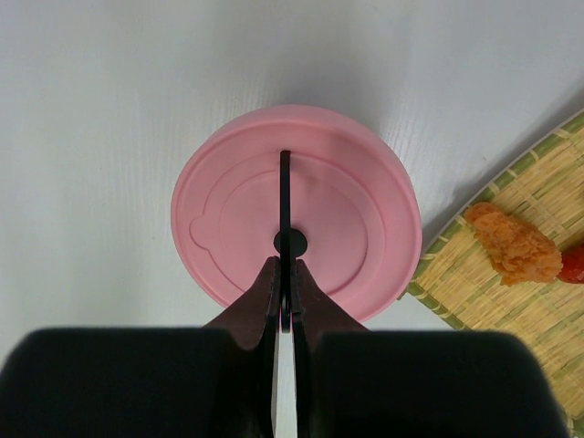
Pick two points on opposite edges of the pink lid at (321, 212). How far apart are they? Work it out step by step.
Physical span ≈ 11.0 cm
Edges: (172, 196), (421, 223)
Span in pixels = √((421 − 172)² + (223 − 196)²) = 250 px
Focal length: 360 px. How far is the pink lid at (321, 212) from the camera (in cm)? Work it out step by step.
Depth = focal length × physical span ÷ span in pixels = 360 × 11.0 ÷ 250 = 15.8 cm
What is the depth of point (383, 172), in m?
0.14
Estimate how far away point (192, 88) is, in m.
0.24
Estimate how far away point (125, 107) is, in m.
0.26
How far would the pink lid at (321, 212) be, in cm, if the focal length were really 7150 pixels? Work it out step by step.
Depth = focal length × physical span ÷ span in pixels = 7150 × 11.0 ÷ 250 = 314.6 cm
